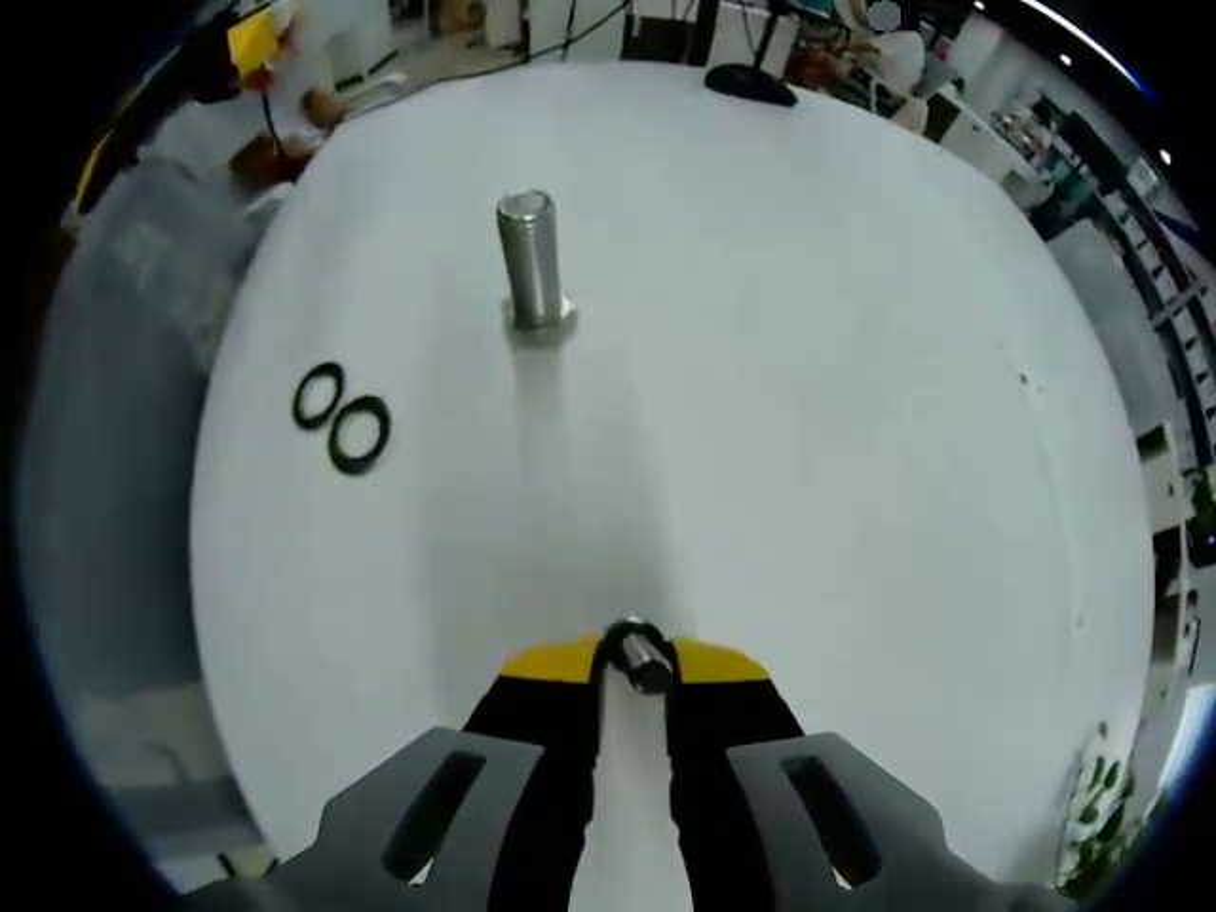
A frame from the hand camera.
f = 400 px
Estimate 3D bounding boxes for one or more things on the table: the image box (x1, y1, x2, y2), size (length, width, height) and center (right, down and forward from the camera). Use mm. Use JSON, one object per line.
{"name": "silver metal bolt", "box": [496, 190, 574, 340], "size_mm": [24, 18, 64], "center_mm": [-26, -66, 138]}

